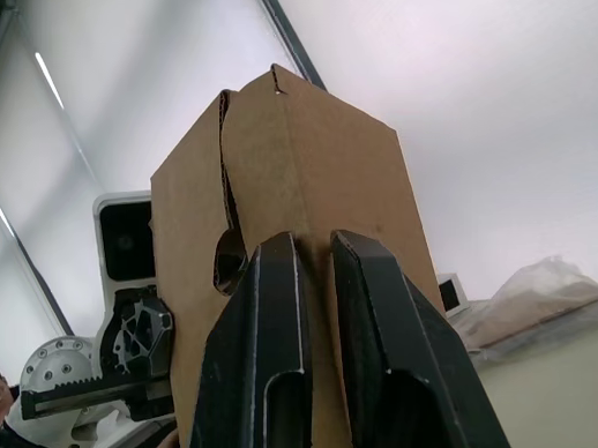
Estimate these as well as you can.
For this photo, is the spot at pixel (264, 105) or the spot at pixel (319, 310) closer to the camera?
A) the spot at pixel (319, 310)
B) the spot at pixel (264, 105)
A
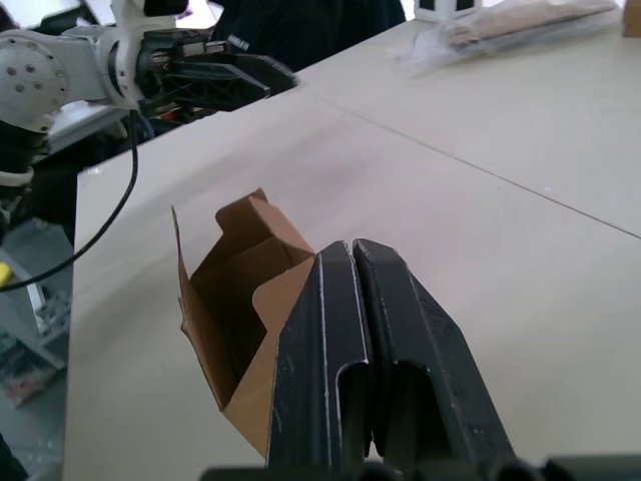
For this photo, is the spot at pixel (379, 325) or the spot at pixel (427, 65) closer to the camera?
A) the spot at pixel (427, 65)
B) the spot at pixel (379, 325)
B
